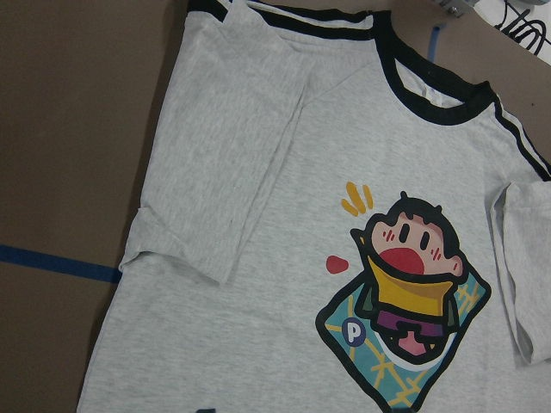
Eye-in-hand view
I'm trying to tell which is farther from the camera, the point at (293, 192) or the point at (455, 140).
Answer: point at (455, 140)
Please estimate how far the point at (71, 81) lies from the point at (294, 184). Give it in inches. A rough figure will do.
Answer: 7
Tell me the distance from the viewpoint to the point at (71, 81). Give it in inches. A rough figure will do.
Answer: 11
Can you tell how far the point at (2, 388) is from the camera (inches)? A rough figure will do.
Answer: 9
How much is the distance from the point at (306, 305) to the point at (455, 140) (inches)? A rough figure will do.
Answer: 10
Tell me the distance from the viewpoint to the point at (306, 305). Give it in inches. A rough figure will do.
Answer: 13
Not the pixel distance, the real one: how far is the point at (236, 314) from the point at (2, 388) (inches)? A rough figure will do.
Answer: 6
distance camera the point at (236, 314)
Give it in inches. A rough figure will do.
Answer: 12
